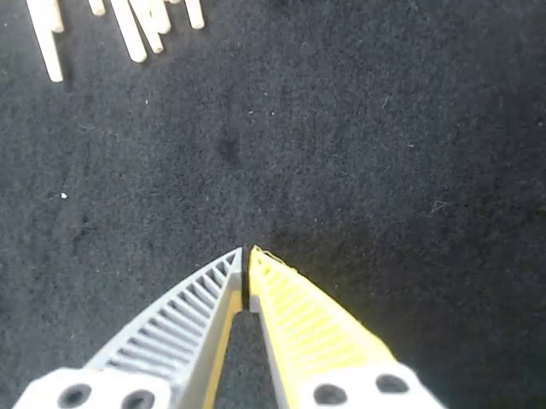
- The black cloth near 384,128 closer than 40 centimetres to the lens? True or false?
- true
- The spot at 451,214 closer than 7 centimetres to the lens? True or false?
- false
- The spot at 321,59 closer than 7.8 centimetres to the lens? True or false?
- false
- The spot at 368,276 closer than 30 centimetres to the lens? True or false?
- true
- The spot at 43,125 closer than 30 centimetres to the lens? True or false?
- true
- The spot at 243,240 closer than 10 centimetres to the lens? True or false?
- false
